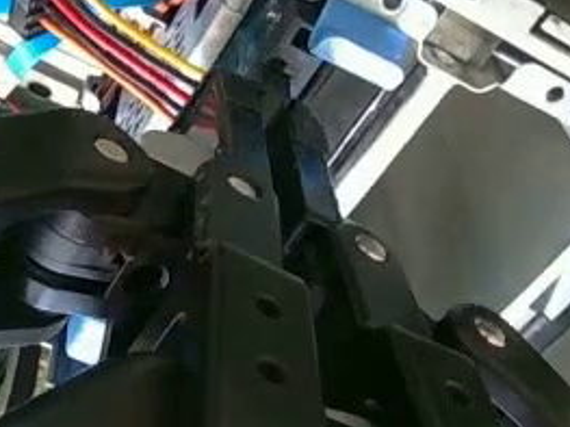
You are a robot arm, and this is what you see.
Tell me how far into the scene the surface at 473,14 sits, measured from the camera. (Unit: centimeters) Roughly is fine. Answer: 14 centimeters
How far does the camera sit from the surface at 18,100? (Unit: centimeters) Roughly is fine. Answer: 26 centimeters
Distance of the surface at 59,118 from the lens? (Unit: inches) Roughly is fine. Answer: 4 inches
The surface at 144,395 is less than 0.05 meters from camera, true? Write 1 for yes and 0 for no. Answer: 0
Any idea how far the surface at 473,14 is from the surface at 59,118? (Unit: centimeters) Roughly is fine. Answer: 7 centimeters
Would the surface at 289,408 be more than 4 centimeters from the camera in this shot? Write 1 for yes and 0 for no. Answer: 1
